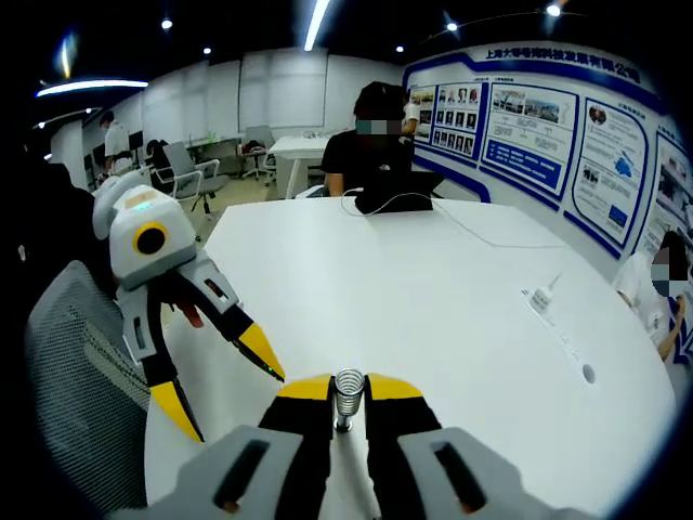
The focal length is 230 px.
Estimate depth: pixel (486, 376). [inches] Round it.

8 inches

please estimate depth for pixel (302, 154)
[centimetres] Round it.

172 centimetres

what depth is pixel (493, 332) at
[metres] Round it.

0.27 metres

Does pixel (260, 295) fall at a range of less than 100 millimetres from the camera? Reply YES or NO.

NO

